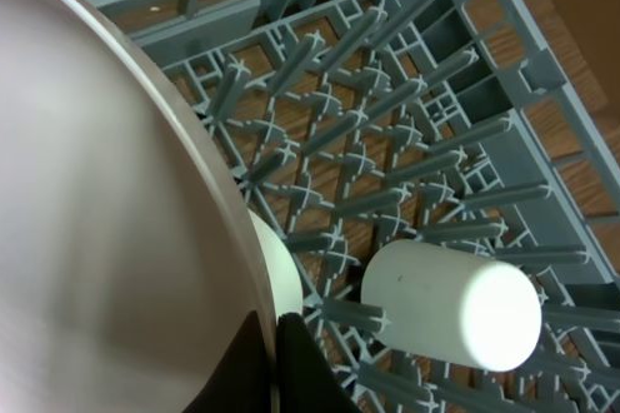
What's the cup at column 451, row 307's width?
It measures about 6.3 centimeters.
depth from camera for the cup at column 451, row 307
Roughly 21.2 centimeters.
